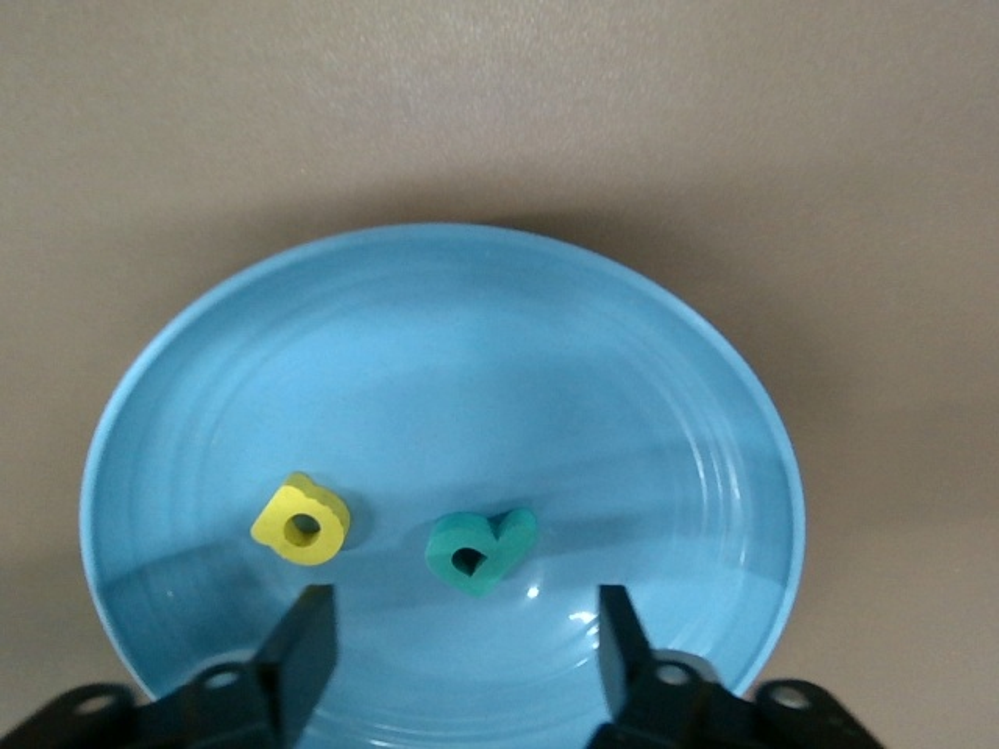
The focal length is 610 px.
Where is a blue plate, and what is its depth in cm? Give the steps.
Location: (431, 367)
Edge pixels: (83, 486), (799, 486)
Span in pixels = 799 - 83 = 716 px
Real span ~ 18.7 cm
Distance = focal length * real span / span in pixels = 610 * 18.7 / 716 = 15.9 cm
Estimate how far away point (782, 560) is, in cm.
17.1
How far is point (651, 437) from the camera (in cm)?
17.7
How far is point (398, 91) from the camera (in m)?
0.148
